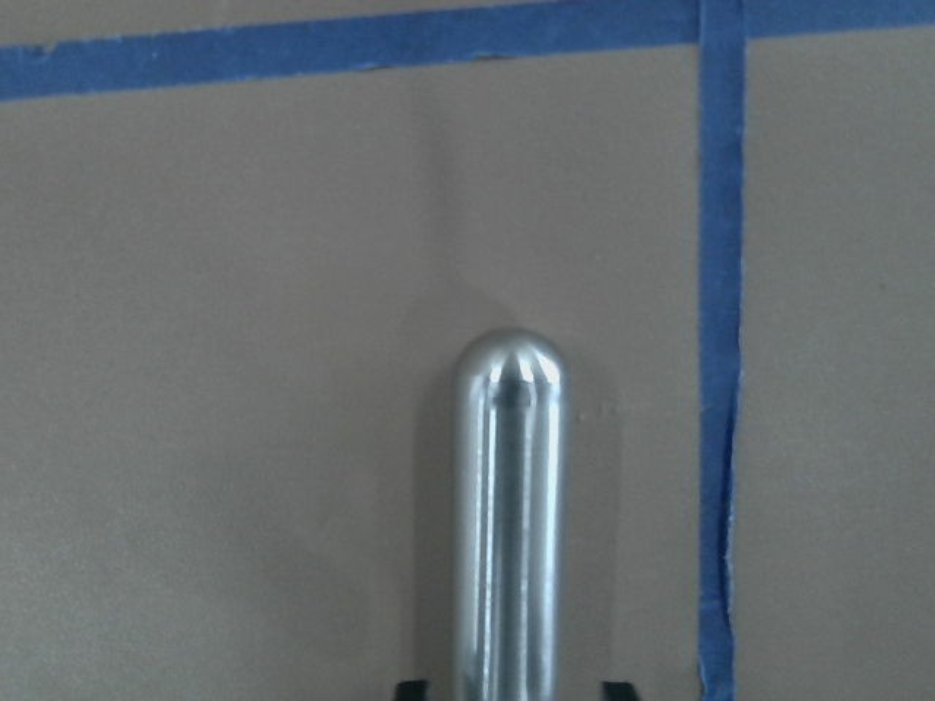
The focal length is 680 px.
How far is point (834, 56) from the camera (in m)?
0.142
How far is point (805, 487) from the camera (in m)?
0.164
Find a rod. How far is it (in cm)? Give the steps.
Pixel: (510, 498)
Opposite edges: (456, 514), (561, 517)
Span in pixels = √((561 − 456)² + (517 − 514)²) = 105 px
True span ≈ 2.4 cm
Distance = focal length × true span ÷ span in pixels = 680 × 2.4 ÷ 105 = 15.5 cm
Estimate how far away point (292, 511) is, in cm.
15.9
